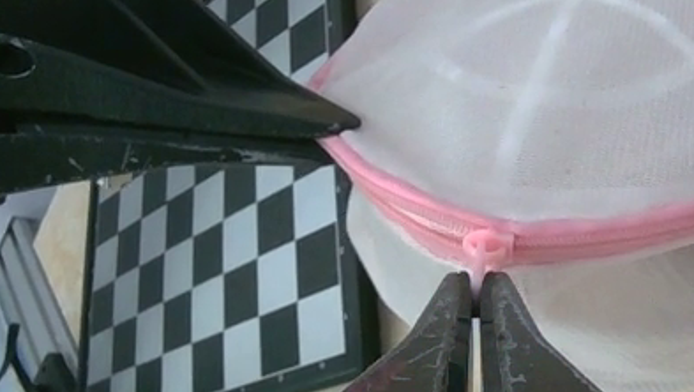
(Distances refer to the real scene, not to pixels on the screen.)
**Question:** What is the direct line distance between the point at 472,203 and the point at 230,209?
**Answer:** About 355 millimetres

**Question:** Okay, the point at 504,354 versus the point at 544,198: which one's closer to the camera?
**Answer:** The point at 504,354

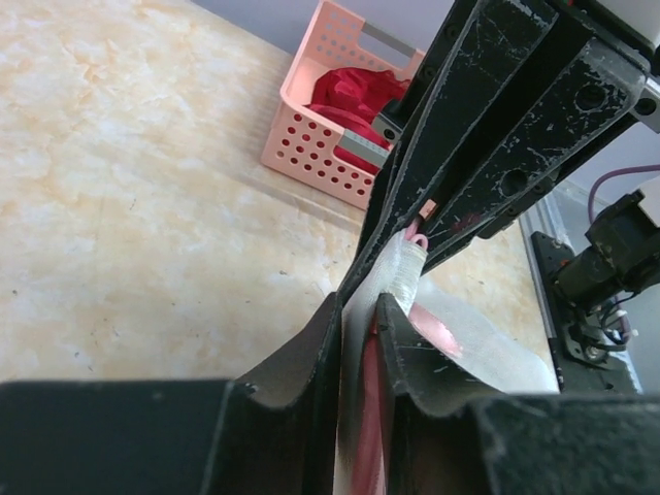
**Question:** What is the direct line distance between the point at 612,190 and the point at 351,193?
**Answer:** About 580 millimetres

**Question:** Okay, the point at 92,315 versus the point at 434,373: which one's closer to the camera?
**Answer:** The point at 434,373

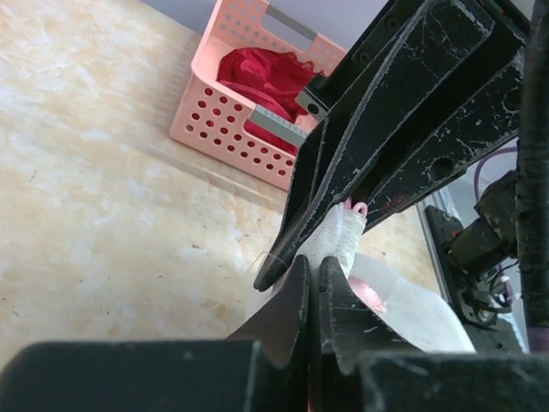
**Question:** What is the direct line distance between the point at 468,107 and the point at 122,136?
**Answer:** About 340 millimetres

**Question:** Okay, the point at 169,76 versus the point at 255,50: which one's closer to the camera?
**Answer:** The point at 169,76

